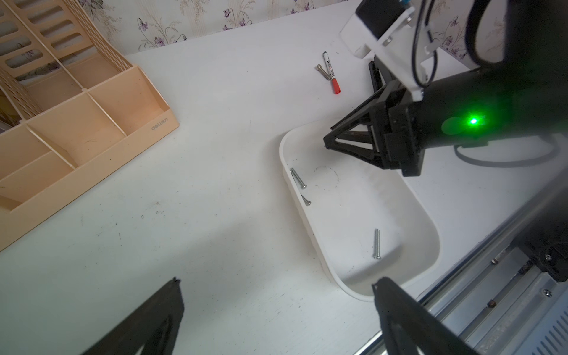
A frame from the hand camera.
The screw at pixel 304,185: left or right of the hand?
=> Right.
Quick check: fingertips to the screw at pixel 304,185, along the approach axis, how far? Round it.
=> 0.24 m.
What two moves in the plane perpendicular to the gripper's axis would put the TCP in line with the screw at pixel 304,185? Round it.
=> 0.04 m to the right, 0.08 m down.
